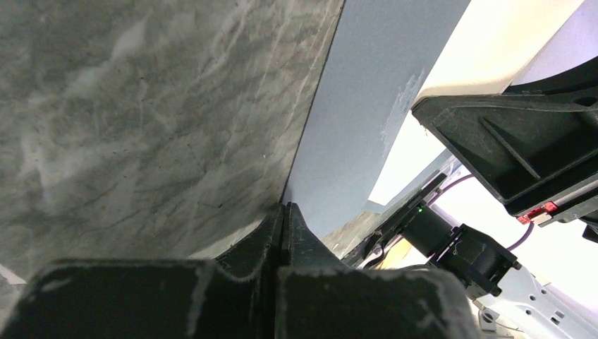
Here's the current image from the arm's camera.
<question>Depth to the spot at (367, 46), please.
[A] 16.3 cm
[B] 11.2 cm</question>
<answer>B</answer>
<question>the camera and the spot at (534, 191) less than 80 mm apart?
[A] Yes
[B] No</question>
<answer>B</answer>
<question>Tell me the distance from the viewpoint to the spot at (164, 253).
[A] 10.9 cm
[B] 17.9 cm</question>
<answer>A</answer>
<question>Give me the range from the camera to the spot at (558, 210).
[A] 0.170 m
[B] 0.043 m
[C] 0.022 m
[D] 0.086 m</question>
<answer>A</answer>
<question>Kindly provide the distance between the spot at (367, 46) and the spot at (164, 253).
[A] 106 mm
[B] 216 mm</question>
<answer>A</answer>
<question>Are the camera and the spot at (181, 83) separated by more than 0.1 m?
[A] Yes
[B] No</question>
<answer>B</answer>
